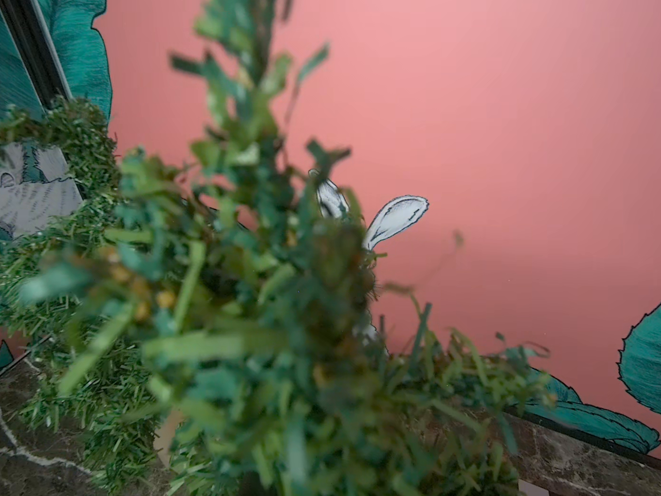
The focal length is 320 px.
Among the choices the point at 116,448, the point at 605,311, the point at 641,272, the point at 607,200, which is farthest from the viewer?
the point at 605,311

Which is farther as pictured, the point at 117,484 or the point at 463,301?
the point at 463,301

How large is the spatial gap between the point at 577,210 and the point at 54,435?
71.5 cm

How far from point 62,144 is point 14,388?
1.655 feet

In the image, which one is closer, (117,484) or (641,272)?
(117,484)

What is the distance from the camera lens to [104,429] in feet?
0.782

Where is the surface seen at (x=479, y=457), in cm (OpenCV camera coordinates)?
(4.2, 5.6, 9.4)

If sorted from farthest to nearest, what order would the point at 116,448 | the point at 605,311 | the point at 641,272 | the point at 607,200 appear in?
the point at 605,311
the point at 641,272
the point at 607,200
the point at 116,448

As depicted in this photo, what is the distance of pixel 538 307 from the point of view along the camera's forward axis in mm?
439

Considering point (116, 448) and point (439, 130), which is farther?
point (439, 130)

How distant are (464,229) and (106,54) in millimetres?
566

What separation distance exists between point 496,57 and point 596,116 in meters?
0.109

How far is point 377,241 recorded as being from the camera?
0.471 metres

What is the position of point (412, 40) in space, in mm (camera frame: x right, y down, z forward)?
(85, -203, 336)

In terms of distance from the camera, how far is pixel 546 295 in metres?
0.427

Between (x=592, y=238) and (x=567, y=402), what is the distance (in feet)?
0.856

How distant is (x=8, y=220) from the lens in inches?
19.59

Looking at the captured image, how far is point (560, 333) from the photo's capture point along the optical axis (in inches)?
17.59

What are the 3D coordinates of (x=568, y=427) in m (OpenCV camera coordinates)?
(0.359, 0.253, 0.505)

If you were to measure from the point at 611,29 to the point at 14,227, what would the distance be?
32.19 inches

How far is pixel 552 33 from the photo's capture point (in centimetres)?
30.1

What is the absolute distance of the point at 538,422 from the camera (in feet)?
1.673

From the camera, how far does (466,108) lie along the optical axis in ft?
1.154
